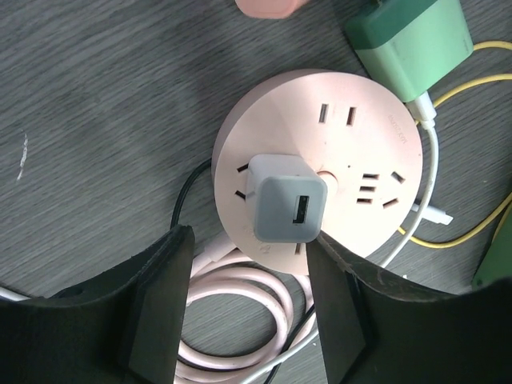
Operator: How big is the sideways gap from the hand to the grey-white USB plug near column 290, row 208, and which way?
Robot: 1.5 centimeters right.
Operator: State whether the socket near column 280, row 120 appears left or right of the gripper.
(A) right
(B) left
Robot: (A)
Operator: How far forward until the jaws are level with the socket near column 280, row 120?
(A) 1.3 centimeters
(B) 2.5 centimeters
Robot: (B)
